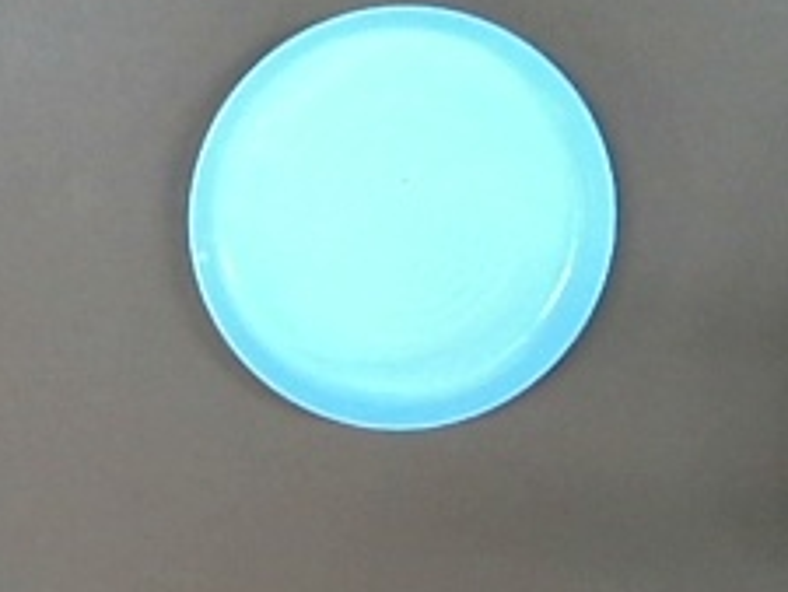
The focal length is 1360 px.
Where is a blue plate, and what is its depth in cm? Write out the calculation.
Pixel: (404, 208)
Opposite edges: (190, 218), (614, 218)
Size in the image = 614 - 190 = 424 px
Actual size ≈ 18.5 cm
Distance from the camera = focal length · actual size / size in the image = 1360 · 18.5 / 424 = 59.3 cm
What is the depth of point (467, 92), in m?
0.594
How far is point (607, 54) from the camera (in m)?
0.594
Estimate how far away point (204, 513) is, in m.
0.642
